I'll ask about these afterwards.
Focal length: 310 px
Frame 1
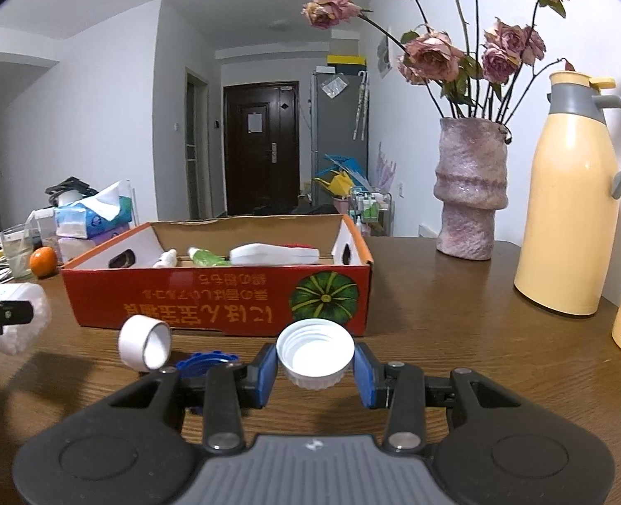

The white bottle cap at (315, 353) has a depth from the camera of 142mm.
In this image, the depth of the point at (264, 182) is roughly 4696mm.
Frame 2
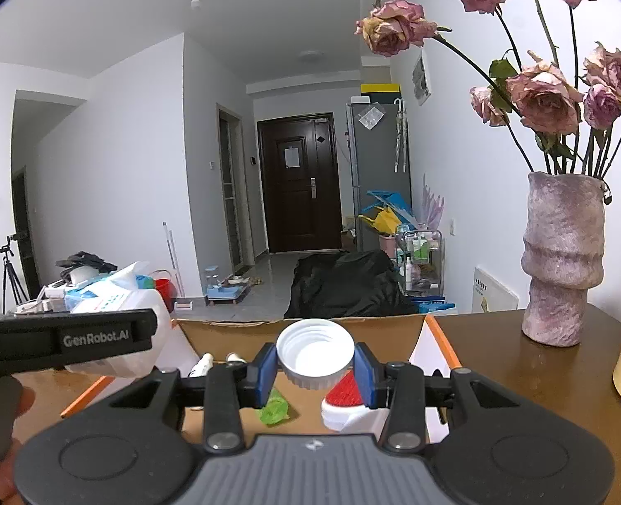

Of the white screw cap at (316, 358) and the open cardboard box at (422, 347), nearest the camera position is the white screw cap.
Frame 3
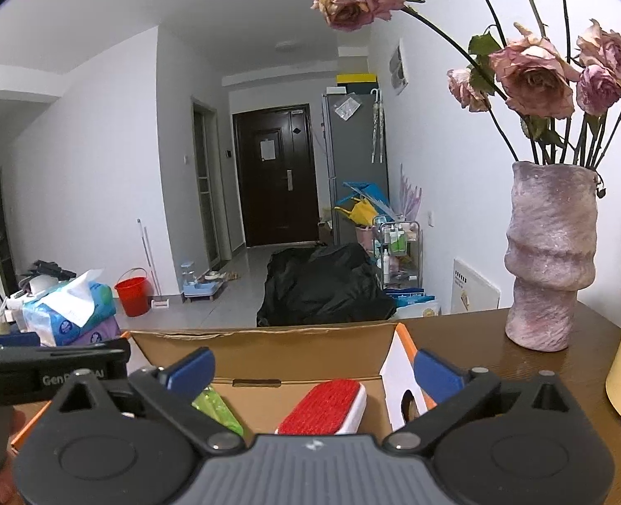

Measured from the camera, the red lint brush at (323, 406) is 227mm away.
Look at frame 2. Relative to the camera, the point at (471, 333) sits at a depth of 412mm.
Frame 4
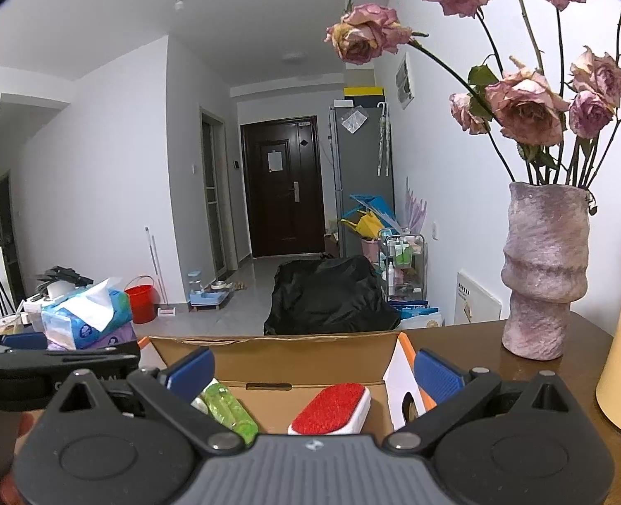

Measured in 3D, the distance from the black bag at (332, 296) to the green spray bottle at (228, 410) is 1189mm.
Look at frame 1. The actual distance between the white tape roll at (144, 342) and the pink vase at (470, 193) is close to 476mm.
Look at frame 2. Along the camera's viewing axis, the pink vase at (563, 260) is 296mm out.
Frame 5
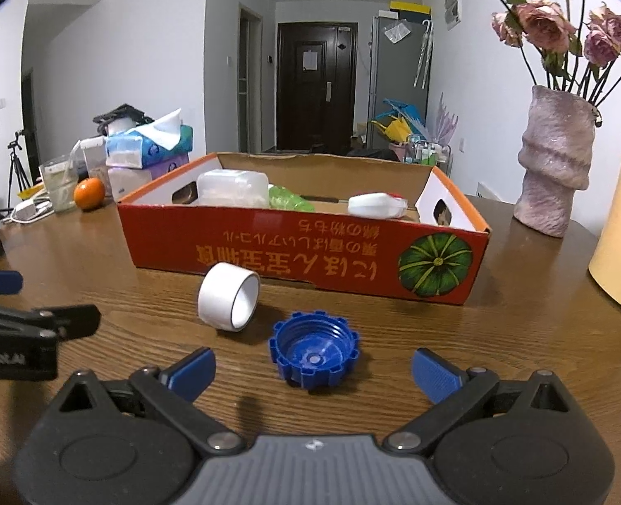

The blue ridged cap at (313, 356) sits 185mm from the camera.
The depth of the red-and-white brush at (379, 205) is 185mm.
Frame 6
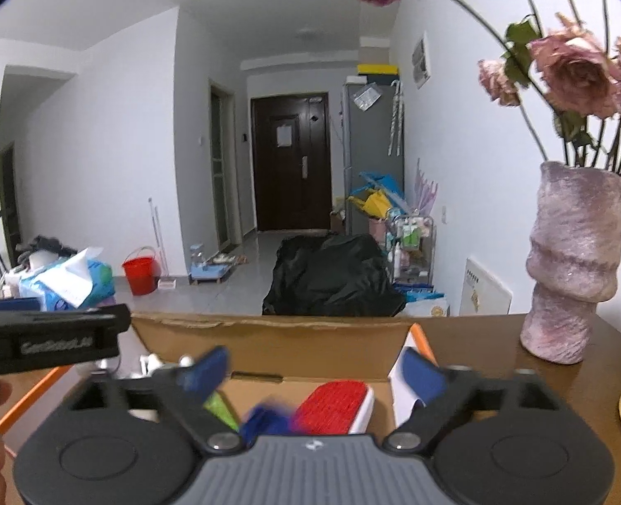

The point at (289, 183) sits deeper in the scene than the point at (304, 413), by 4339mm.
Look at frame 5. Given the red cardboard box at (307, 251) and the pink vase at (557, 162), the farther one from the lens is the pink vase.
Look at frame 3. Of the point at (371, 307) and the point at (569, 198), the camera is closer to the point at (569, 198).
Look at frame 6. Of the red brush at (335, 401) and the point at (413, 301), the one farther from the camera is the point at (413, 301).
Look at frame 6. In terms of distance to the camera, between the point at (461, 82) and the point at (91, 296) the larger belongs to the point at (461, 82).
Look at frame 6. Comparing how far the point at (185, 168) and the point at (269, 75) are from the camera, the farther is the point at (269, 75).
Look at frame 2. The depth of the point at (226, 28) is 2397mm.
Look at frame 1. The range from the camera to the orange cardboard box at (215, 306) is 261mm.
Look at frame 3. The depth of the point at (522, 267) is 316mm.
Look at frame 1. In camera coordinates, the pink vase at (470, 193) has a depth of 439mm.
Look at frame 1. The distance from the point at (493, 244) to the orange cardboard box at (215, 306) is 466mm.
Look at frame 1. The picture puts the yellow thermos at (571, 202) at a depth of 260mm.
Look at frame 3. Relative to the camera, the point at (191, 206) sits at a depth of 3077mm.
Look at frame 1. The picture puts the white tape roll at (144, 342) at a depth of 199mm.
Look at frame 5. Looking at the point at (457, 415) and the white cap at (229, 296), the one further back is the white cap at (229, 296).
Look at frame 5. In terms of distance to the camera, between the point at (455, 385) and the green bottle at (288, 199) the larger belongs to the green bottle at (288, 199).
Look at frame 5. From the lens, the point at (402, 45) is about 2302mm away.
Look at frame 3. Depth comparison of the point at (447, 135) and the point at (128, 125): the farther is the point at (128, 125).
